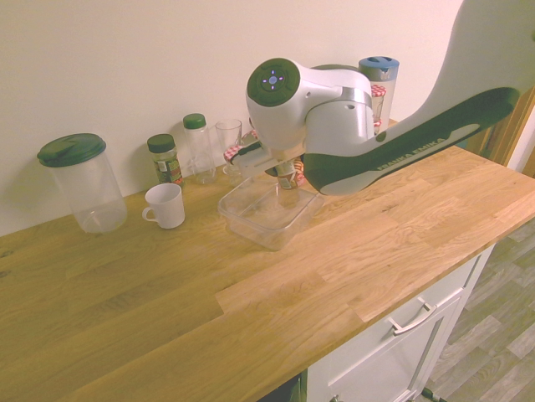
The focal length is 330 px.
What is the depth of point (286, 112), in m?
0.432
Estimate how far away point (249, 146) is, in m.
0.581
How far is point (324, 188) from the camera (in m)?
0.455
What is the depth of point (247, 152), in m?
0.591
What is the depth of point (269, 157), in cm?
62.4
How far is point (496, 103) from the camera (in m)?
0.305
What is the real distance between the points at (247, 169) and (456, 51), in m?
0.389
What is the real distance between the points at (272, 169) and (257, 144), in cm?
13.5
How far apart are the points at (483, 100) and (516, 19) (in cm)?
6.5
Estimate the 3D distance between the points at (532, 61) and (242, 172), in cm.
44.8
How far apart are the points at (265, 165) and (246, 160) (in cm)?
6.0
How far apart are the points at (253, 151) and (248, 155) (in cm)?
1.2
